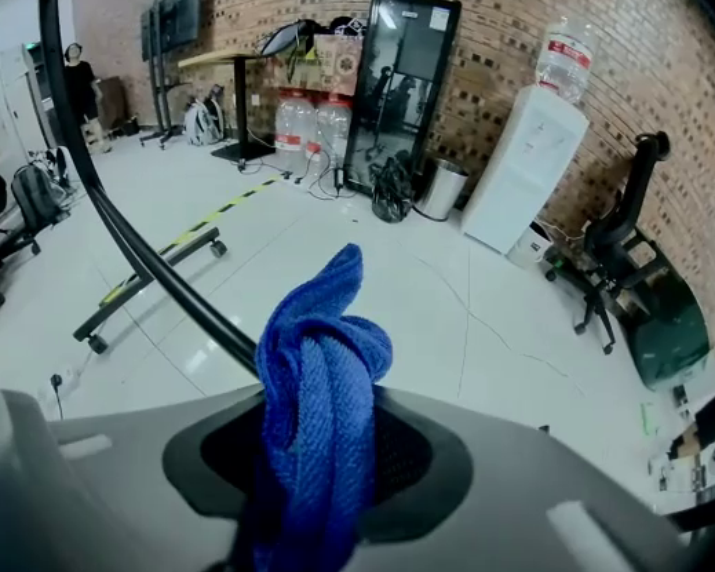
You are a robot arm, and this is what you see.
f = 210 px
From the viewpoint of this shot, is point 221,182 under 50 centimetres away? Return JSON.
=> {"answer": false}
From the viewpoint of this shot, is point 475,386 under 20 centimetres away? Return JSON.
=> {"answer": false}
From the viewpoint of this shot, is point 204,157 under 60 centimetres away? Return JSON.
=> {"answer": false}
